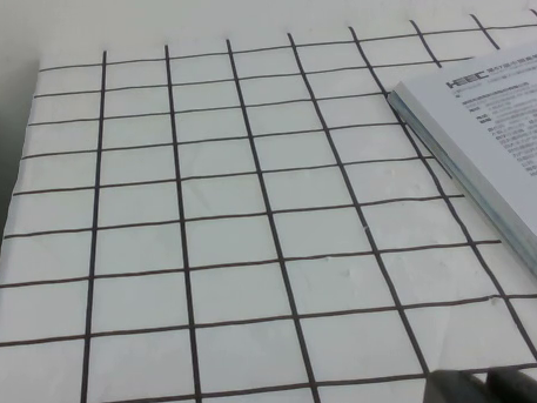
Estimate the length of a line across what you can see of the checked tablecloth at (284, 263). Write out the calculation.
Real size ≈ 26.6 cm
Opposite edges: (0, 263), (519, 263)
Size in pixels = 519 − 0 = 519 px
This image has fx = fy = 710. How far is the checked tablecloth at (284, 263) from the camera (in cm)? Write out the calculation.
Depth = focal length × real size / size in pixels = 710 × 26.6 / 519 = 36.4 cm
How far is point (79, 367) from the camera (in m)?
0.319
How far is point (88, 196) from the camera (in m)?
0.418
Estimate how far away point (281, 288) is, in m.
0.353
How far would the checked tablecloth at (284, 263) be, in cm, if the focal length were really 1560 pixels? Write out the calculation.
Depth = focal length × real size / size in pixels = 1560 × 26.6 / 519 = 80.0 cm
